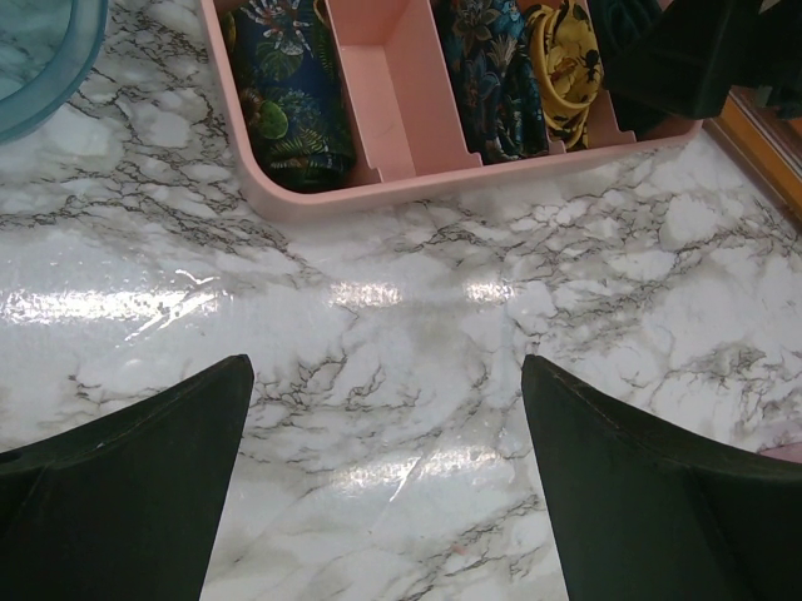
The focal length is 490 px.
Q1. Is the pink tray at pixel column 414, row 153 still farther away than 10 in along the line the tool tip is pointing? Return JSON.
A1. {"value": false}

